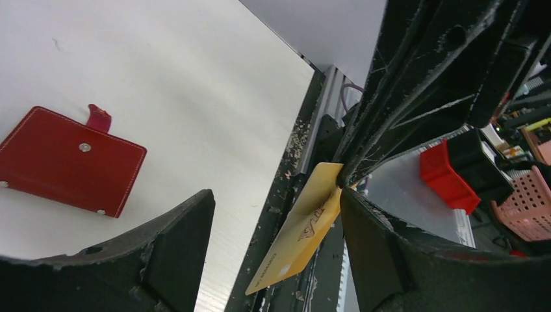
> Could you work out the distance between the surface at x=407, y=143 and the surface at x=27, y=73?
Approximately 0.355 m.
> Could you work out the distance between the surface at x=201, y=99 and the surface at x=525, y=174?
Approximately 1.196 m.
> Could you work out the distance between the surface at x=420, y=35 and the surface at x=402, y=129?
Approximately 0.047 m.
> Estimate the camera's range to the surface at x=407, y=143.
Approximately 0.154 m.
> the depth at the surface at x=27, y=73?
Approximately 0.279 m.
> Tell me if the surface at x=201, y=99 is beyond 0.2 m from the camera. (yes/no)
Yes.
